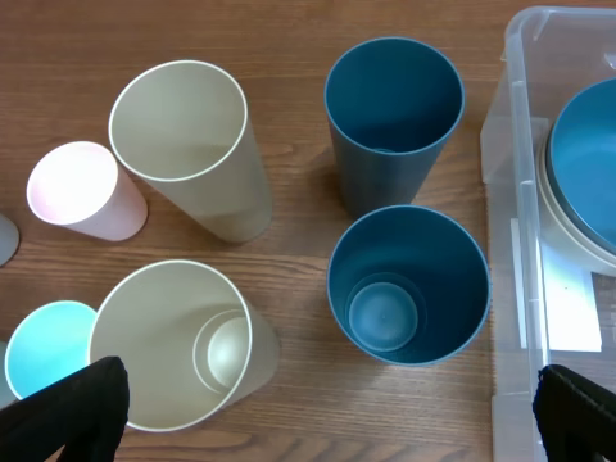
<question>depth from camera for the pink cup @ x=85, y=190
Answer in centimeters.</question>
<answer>Estimated at 38.0 cm.</answer>
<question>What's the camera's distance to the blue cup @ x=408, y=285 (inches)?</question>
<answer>14.5 in, roughly.</answer>
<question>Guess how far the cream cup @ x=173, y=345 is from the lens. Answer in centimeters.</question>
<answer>I'd say 33.6 cm.</answer>
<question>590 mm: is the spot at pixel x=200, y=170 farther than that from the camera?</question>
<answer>no</answer>
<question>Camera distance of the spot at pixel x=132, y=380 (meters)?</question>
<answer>The spot at pixel x=132, y=380 sits about 0.257 m away.</answer>
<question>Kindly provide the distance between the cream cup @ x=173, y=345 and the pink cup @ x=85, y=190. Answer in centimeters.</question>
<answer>roughly 16.2 cm</answer>
